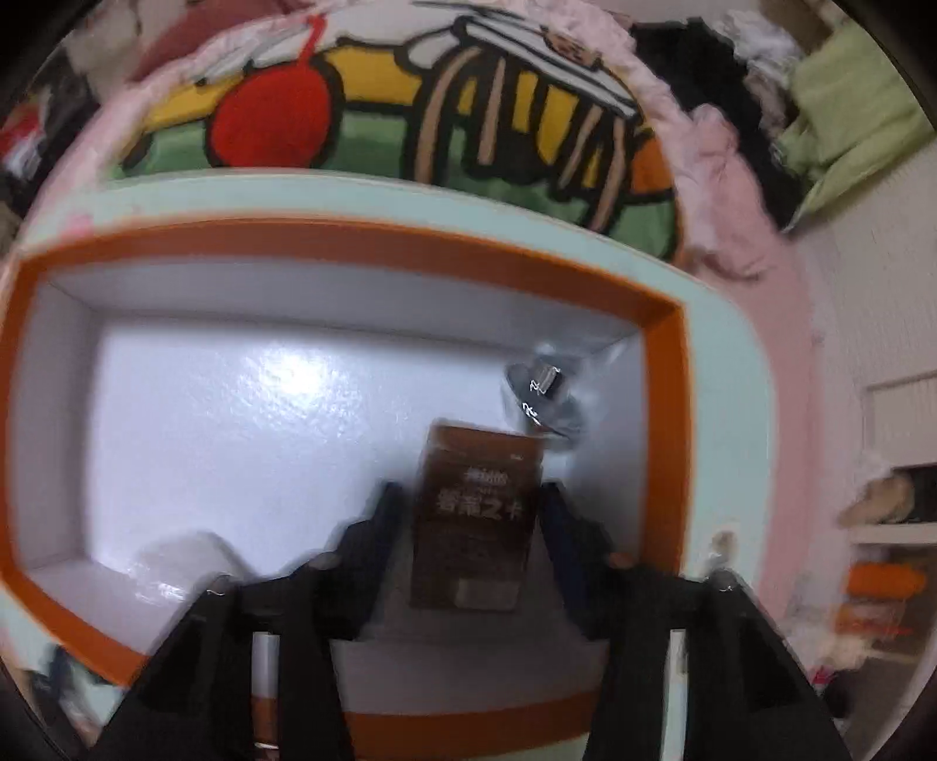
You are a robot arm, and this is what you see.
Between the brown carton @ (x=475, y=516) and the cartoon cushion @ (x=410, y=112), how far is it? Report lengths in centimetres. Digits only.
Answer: 16.7
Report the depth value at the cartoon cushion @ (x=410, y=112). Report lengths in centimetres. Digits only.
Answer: 12.2
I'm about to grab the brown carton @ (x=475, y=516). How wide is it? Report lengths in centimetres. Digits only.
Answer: 3.8
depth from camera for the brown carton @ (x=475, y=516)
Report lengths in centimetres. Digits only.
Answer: 10.6
